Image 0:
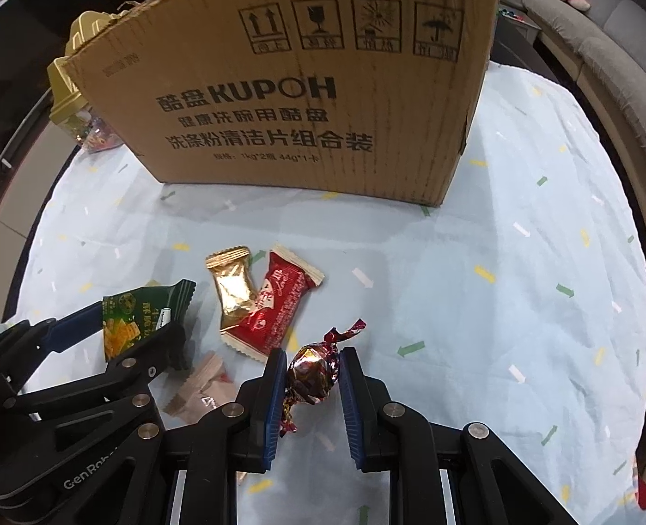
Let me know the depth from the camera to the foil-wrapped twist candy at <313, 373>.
105 millimeters.
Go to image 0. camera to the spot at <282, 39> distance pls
86 millimeters.
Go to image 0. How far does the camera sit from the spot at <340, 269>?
170 millimeters.
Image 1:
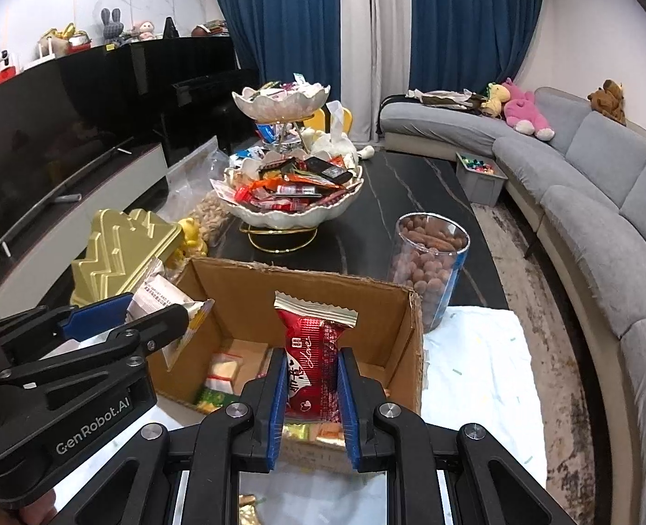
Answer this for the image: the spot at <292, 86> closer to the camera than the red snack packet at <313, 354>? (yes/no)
No.
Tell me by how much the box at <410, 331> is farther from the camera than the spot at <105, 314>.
98 millimeters.
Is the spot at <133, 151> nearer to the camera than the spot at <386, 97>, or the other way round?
The spot at <133, 151>.
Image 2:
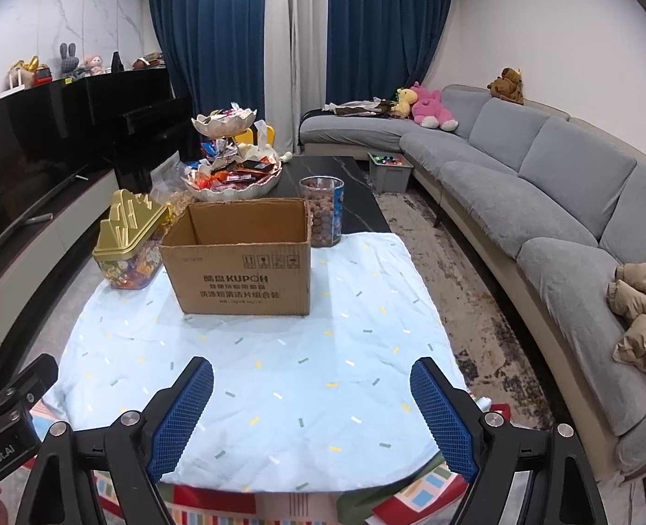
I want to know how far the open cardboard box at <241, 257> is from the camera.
397 millimeters.
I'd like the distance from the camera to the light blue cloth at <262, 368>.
393 millimeters.
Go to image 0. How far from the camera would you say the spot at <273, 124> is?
137 millimeters.
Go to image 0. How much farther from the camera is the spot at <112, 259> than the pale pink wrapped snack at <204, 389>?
75 millimeters.
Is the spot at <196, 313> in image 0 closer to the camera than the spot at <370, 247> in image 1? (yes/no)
Yes.
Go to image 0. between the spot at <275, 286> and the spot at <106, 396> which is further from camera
The spot at <275, 286>.
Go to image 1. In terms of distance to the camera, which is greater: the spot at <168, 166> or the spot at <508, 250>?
The spot at <168, 166>.
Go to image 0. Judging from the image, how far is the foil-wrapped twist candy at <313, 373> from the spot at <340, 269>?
77 millimeters.
